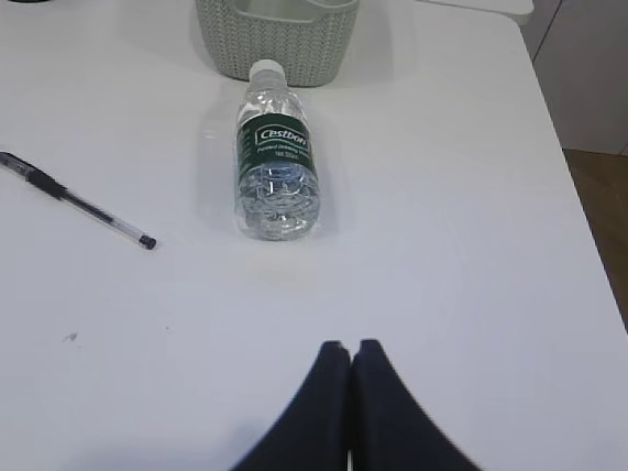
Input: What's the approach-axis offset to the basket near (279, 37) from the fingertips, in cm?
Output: 41.7 centimeters
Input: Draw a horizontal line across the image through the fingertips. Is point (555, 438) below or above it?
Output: below
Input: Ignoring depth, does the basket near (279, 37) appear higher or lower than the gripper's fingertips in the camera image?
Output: higher
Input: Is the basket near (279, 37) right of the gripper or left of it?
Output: left
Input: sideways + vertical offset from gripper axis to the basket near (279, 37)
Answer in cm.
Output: 5.3 centimeters to the left, 4.0 centimeters up
